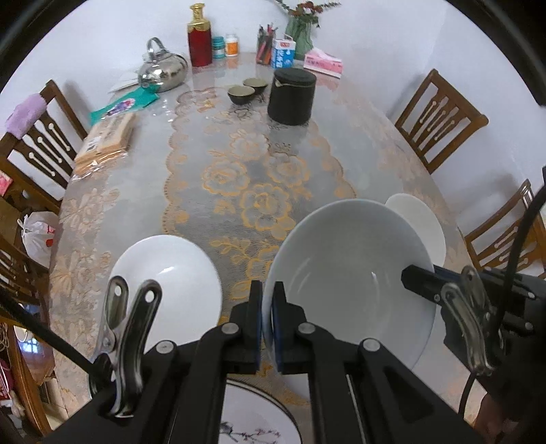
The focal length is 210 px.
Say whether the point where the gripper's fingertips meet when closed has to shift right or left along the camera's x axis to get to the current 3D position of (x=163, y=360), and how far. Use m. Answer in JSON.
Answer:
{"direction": "left", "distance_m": 0.034}

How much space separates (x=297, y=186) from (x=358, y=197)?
0.109m

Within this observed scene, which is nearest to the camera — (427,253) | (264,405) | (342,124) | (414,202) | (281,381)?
(427,253)

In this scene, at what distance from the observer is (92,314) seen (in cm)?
20.6

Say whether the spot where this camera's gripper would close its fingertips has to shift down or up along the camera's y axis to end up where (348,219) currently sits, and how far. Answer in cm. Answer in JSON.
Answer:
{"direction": "up", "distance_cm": 4.4}

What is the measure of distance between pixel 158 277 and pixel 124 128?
1.095 ft

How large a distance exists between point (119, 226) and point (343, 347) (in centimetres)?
32.6

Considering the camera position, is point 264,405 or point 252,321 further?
point 264,405

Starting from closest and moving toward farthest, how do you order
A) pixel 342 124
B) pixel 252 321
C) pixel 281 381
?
pixel 252 321
pixel 281 381
pixel 342 124

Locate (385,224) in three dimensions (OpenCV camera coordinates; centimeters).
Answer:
(8.2, -0.6, 12.4)

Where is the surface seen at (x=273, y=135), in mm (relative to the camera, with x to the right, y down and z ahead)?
(18, -184, 365)

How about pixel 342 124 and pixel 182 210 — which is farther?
pixel 342 124

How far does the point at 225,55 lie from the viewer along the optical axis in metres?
0.573

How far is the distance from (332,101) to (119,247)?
0.575 meters

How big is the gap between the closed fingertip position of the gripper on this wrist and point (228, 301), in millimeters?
124

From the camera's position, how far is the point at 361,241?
0.138 metres

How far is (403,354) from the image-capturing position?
106 millimetres

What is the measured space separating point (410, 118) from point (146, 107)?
1.214 metres

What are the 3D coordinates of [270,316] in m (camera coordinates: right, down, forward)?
(0.003, 0.040, 0.096)

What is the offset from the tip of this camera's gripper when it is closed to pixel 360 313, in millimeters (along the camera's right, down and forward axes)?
(75, 27, 10)

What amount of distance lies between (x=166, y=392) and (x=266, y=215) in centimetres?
25.6

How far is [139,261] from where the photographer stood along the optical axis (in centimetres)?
19.8

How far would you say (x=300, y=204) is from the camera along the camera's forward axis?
302 mm

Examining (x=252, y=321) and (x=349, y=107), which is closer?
(x=252, y=321)

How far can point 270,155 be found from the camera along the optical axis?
1.116 feet

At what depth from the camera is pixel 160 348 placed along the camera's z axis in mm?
62

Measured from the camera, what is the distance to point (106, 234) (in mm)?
259
